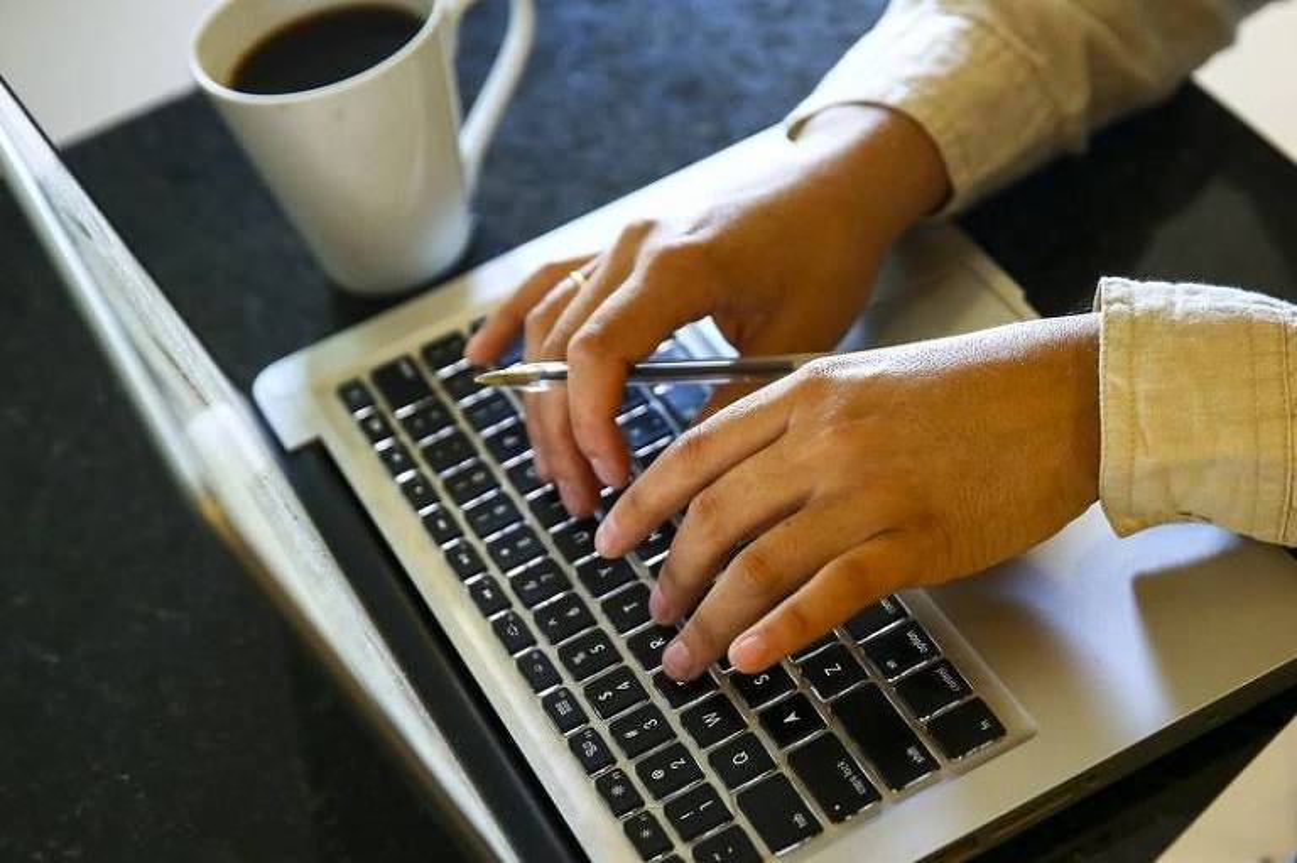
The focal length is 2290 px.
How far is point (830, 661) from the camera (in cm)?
72.9
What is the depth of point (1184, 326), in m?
0.714
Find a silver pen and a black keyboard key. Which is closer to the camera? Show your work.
Silver pen: pixel (656, 370), depth ≈ 78.7 cm
Black keyboard key: pixel (884, 737), depth ≈ 70.9 cm
Comparison: 70.9 < 78.7
Closer to the camera: black keyboard key
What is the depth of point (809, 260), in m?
0.809
